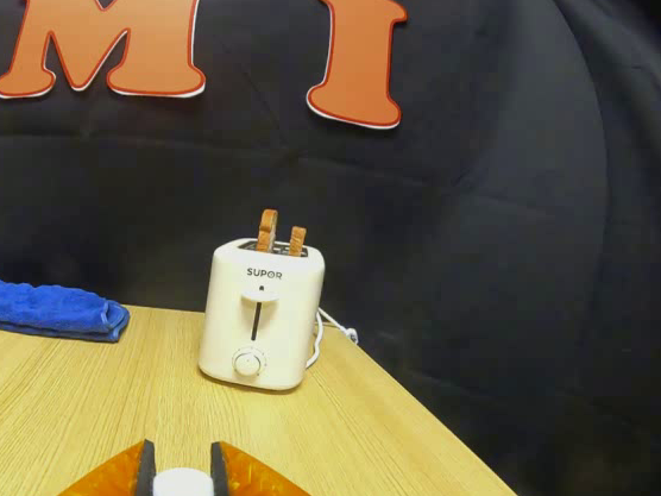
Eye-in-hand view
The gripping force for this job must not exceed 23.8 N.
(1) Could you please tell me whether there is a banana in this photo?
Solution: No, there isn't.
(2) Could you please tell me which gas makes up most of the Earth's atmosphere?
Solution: Nitrogen
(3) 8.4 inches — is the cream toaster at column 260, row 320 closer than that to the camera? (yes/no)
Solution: No.
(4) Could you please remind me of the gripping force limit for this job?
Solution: 23.8 N
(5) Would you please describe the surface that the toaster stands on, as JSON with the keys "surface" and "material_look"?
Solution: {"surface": "table", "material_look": "light wood grain"}
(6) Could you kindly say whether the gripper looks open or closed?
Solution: The gripper looks open, with a gap between its two fingertips.
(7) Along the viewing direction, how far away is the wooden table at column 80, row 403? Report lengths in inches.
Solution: About 10.5 inches.
